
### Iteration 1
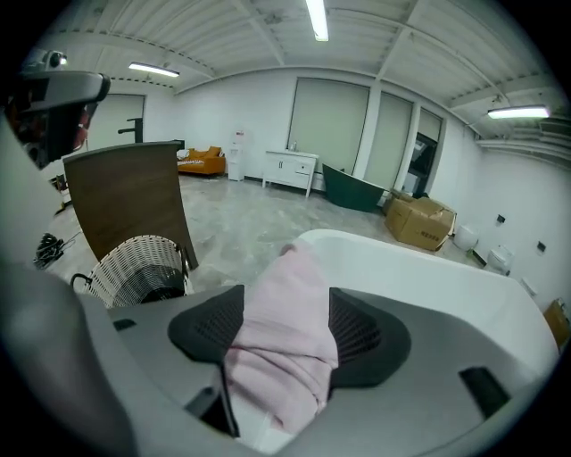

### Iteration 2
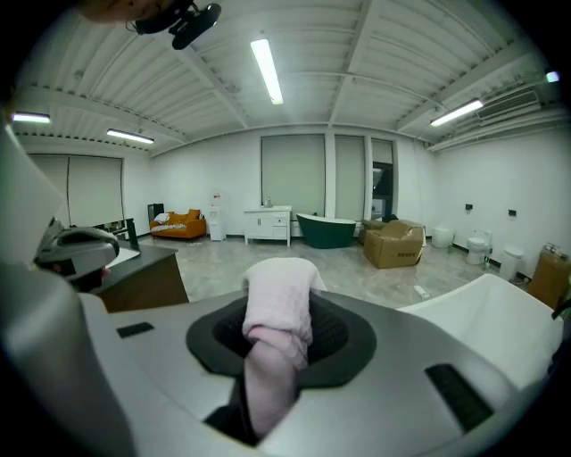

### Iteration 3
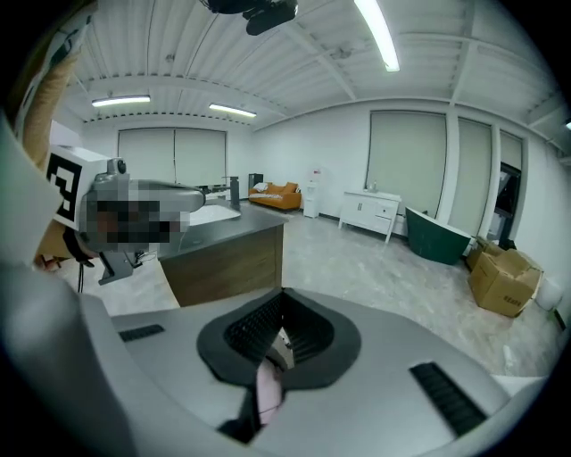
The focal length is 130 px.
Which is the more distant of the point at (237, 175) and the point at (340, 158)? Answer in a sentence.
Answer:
Of the two, the point at (237, 175) and the point at (340, 158), the farther is the point at (237, 175).
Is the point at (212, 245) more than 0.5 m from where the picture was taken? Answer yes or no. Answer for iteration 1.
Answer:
yes
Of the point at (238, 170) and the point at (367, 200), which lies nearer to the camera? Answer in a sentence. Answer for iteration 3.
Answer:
From the camera's viewpoint, the closer of the point at (238, 170) and the point at (367, 200) is the point at (367, 200).
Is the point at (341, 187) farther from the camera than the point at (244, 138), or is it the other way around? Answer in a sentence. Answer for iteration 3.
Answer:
As for the point at (341, 187) and the point at (244, 138), the farther away is the point at (244, 138).
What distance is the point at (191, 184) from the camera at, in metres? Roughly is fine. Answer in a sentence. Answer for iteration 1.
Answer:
The depth of the point at (191, 184) is 2.5 m.
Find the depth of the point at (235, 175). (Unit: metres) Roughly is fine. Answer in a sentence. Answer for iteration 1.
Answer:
The depth of the point at (235, 175) is 3.0 m.
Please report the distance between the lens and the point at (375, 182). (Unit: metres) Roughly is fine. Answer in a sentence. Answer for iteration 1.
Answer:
From where the picture was taken, the point at (375, 182) is about 2.6 m away.
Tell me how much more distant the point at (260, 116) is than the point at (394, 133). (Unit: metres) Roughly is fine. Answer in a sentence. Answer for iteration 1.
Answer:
The depth gap between the point at (394, 133) and the farther point at (260, 116) is 0.5 m.
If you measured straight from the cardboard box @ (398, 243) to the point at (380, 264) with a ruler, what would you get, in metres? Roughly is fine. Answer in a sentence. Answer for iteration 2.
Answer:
Between the cardboard box @ (398, 243) and the point at (380, 264), the distance is 0.4 m.
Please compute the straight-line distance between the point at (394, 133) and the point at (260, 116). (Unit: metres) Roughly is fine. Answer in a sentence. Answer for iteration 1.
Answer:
Measured in 3D, the distance from the point at (394, 133) to the point at (260, 116) is 2.9 m.
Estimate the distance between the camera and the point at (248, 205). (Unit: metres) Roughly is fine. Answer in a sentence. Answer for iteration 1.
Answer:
The camera sees the point at (248, 205) at a depth of 1.8 m.
